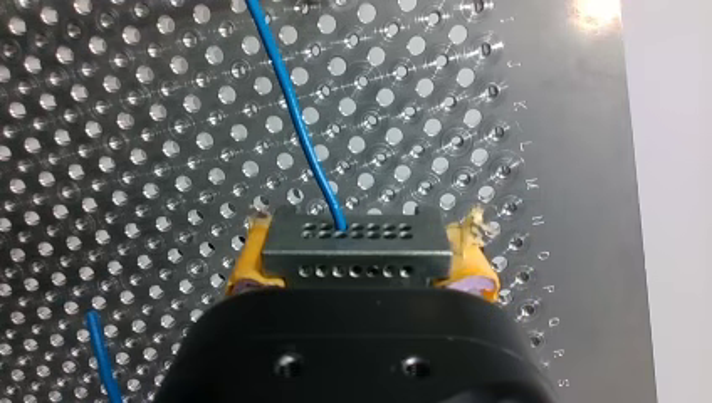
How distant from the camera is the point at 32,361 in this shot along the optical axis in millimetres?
333

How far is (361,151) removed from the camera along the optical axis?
0.865 feet

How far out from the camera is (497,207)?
10.35 inches

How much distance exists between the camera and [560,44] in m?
0.24

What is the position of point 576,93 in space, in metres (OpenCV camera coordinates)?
(0.106, -0.055, 0.242)

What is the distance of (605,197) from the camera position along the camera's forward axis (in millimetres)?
255

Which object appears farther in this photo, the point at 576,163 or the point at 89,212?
the point at 89,212

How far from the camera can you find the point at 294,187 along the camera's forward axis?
0.27 meters

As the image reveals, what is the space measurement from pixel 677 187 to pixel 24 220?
362 mm

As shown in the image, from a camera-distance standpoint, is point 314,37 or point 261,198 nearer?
point 314,37

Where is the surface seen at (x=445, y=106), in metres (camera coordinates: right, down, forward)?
(0.046, -0.050, 0.251)

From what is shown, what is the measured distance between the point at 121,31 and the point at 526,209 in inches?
9.00

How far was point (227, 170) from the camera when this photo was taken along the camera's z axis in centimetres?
27.6

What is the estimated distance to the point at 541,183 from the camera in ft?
0.84

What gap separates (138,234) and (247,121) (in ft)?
0.32

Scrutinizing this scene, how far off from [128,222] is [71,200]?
36 mm
